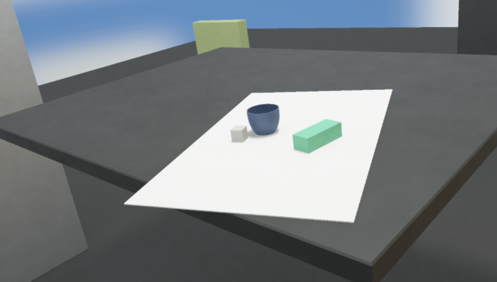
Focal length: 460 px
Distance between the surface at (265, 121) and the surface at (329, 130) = 100 millimetres
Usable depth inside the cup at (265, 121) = 32 millimetres
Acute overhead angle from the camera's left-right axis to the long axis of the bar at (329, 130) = 41°
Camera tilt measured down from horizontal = 21°
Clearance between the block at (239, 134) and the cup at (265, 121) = 7 millimetres
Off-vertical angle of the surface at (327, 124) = 90°
